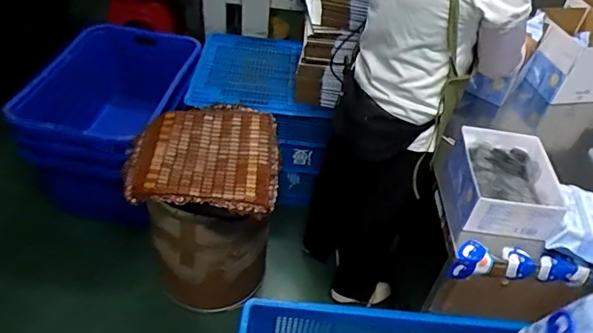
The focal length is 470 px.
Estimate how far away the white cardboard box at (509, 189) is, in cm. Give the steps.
Opposite edges: (439, 182), (559, 183)
Real size ≈ 29.4 cm
Apparent size = sqrt((559 - 439)^2 + (183 - 182)^2) = 120 px
Depth = focal length * real size / apparent size = 470 * 29.4 / 120 = 115.2 cm
